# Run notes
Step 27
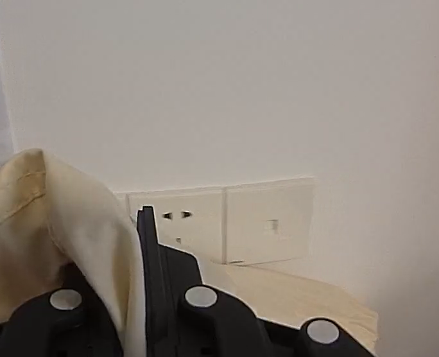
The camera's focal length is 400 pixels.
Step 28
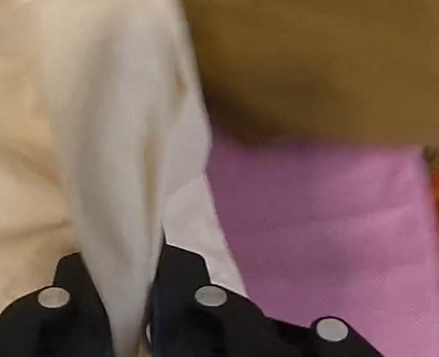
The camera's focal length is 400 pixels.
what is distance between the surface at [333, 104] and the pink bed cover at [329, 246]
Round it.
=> ~3 inches
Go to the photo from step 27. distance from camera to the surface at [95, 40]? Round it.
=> ~11 inches
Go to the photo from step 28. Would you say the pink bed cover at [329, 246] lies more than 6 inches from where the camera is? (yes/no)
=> yes
